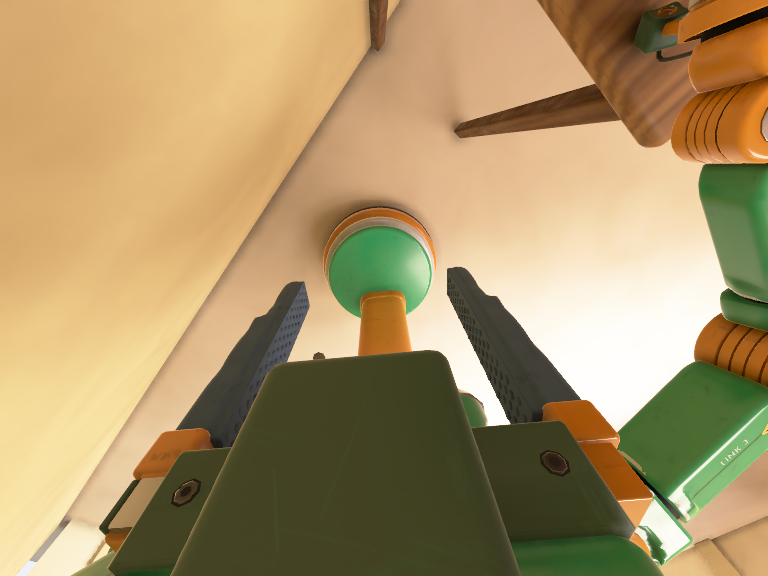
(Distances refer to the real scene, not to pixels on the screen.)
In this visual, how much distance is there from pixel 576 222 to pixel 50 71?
1.34 metres

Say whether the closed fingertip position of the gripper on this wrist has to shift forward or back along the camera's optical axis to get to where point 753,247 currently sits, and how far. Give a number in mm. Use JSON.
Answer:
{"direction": "forward", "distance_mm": 38}

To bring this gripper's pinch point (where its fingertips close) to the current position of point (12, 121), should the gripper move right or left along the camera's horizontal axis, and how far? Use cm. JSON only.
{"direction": "left", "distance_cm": 23.2}

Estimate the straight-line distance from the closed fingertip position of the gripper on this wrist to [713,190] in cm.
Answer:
25.9

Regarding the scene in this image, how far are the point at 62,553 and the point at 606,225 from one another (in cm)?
343.9

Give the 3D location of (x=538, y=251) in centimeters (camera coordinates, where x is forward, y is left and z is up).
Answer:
(116.3, -62.0, 14.6)

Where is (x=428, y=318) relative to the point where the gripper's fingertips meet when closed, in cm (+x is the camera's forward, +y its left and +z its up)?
(111.9, -20.2, -13.6)

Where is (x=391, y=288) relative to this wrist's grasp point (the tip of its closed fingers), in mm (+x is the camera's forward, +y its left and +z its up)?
(827, -30, -2)

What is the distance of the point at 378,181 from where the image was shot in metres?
1.03

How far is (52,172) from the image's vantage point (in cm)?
23.1

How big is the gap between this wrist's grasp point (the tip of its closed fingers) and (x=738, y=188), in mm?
253

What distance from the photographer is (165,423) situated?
153.1 cm

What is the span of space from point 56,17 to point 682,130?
40.7 cm

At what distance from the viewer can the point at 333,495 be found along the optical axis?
30 mm

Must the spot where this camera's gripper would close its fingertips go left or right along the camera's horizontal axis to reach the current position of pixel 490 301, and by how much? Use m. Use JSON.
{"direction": "right", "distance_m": 0.050}

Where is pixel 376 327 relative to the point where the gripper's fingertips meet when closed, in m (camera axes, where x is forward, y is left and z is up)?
(0.643, 0.017, -0.111)

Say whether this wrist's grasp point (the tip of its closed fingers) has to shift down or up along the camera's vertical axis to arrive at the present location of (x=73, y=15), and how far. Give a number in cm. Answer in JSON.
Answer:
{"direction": "up", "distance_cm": 16.5}

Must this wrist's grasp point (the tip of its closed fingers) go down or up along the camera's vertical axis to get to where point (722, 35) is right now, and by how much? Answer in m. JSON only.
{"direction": "up", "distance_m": 0.147}

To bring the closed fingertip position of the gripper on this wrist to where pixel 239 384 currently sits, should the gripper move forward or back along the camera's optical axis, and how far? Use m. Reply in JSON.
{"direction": "back", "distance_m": 0.075}

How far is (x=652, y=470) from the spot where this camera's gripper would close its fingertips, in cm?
28.1
